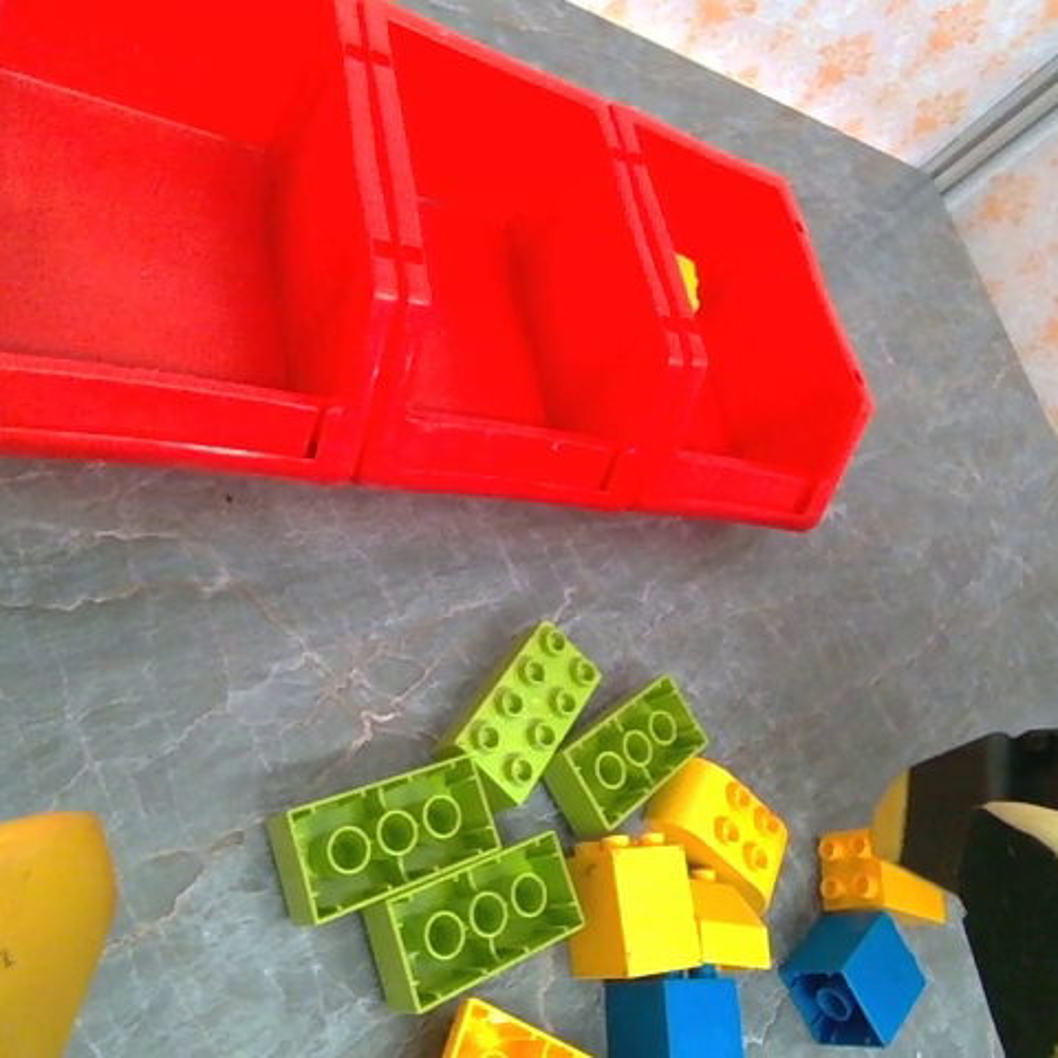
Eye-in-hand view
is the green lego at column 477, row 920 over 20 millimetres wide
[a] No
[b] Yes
b
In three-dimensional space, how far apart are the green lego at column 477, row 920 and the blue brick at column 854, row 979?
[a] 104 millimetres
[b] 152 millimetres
b
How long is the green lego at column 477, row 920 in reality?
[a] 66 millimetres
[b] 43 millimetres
a
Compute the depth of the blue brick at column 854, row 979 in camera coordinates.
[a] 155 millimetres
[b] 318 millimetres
b
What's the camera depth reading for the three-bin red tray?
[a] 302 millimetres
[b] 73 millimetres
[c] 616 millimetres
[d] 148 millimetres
a
